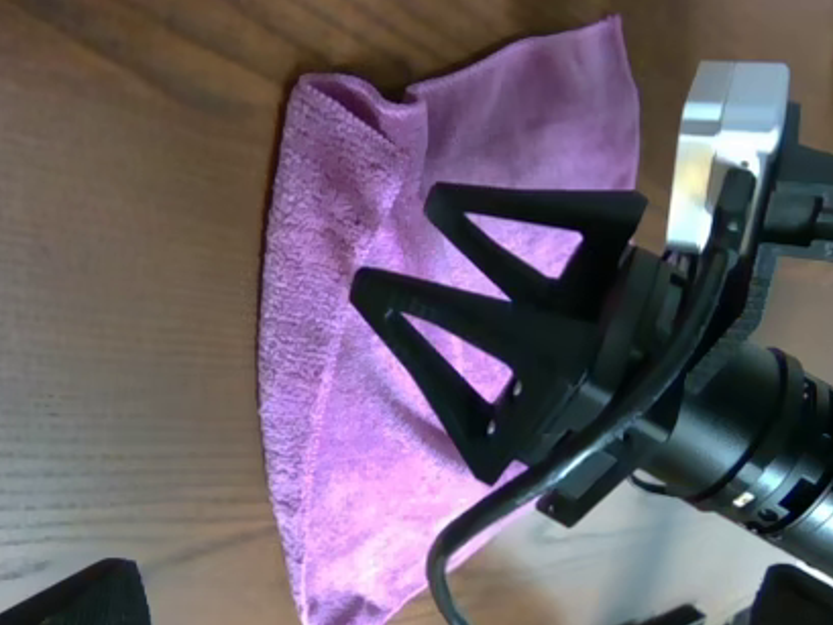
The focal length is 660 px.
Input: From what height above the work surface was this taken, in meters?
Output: around 0.246 m
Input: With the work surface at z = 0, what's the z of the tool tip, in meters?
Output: around 0.192 m
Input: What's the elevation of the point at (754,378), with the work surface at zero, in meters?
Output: around 0.167 m
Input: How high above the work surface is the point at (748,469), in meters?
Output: around 0.177 m
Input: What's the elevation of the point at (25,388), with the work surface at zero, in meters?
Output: around 0.000 m
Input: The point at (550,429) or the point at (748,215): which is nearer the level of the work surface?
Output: the point at (550,429)
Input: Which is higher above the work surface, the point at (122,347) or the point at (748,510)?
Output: the point at (748,510)
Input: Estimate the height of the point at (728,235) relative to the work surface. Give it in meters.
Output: around 0.167 m
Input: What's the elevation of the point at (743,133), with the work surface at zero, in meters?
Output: around 0.165 m
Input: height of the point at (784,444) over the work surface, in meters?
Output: around 0.182 m
